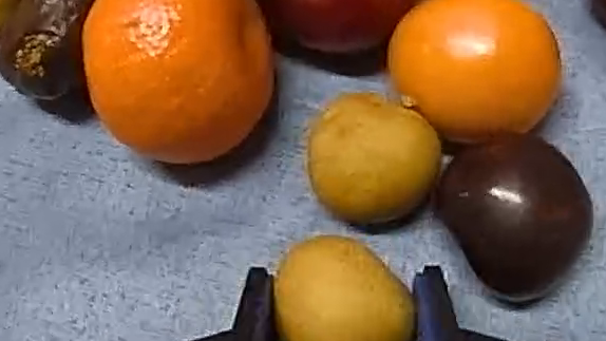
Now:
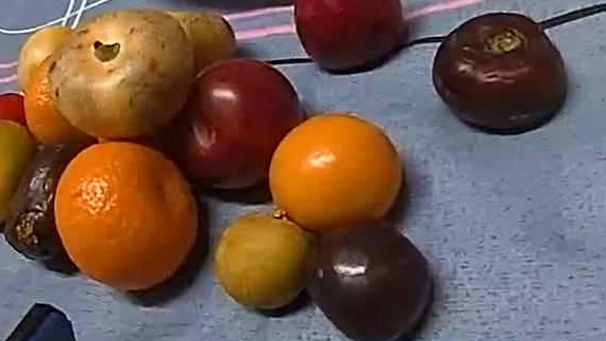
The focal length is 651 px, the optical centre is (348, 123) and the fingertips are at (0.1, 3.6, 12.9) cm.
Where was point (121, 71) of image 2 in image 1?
out of view
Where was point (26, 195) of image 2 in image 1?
[38, 11]
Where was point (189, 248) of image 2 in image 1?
[257, 120]
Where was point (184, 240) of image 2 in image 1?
[255, 108]
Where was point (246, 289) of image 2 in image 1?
[354, 197]
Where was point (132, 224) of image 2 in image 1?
[207, 80]
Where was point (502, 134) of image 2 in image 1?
out of view
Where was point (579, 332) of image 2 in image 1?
out of view
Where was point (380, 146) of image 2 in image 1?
[547, 44]
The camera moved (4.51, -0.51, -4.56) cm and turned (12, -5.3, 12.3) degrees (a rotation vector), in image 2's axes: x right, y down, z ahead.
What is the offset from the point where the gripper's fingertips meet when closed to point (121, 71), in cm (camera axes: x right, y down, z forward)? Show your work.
Same point in image 1: out of view, so can't triangulate
Estimated depth ≈ 17.9 cm
Right of the camera ≈ -6.5 cm
Down from the camera ≈ -1.5 cm
Offset = (right, down, depth) − fingertips = (-6.5, -1.5, 17.9) − (0.1, 3.6, 12.9) = (-6.6, -5.1, 5.0) cm
Between the fingers? no
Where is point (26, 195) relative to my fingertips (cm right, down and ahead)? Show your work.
Same point in image 1: (38, 11)
Lens distortion: too large to triangulate
Estimated depth ≈ 19.9 cm
Right of the camera ≈ -10.8 cm
Down from the camera ≈ 2.4 cm
Offset = (right, down, depth) − fingertips = (-10.8, 2.4, 19.9) − (0.1, 3.6, 12.9) = (-10.9, -1.2, 7.0) cm
Between the fingers? no
